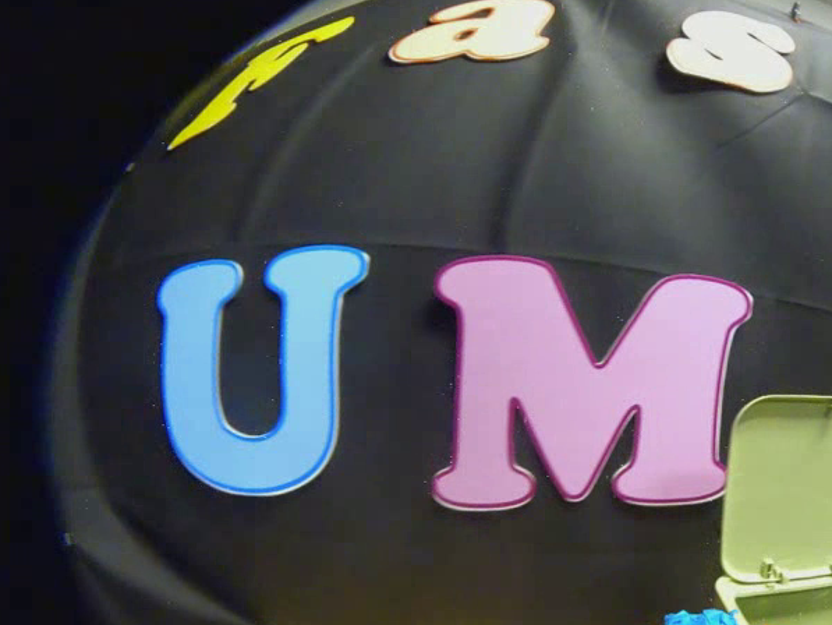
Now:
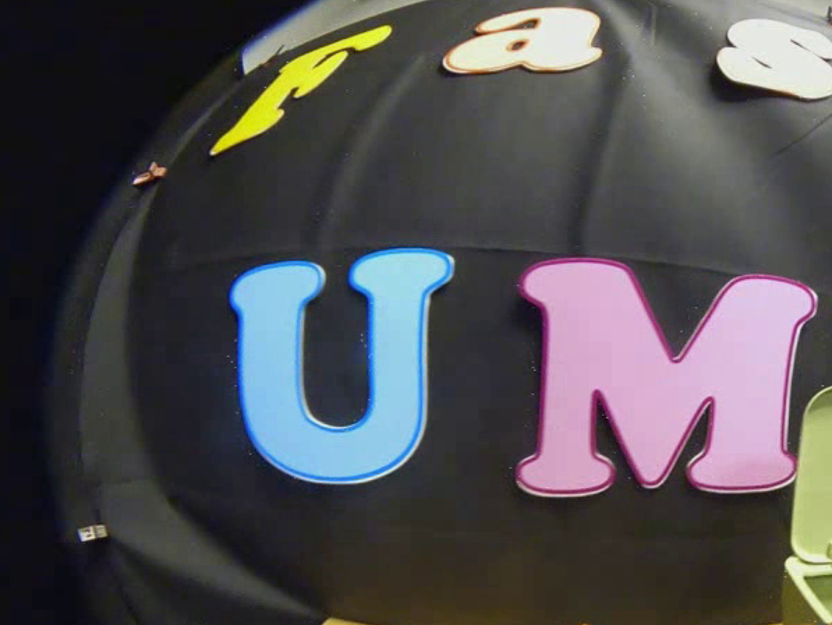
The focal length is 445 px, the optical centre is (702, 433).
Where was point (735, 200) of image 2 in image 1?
[670, 195]
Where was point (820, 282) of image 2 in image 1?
[756, 283]
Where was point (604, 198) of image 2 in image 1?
[531, 193]
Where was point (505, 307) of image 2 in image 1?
[420, 308]
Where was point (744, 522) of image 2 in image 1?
[674, 536]
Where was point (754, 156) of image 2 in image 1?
[695, 151]
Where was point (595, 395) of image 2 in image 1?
[513, 402]
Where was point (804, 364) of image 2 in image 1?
[737, 370]
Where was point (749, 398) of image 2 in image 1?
[677, 406]
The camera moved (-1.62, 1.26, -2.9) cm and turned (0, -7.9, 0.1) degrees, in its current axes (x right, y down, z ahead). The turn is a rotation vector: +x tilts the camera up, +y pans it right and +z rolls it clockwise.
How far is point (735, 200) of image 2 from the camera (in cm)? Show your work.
Match in image 1: (670, 195)
Lens distortion: too large to triangulate
Estimated depth ≈ 48.5 cm
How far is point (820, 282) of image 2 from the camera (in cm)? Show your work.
Match in image 1: (756, 283)
Lens distortion: too large to triangulate
Estimated depth ≈ 53.5 cm
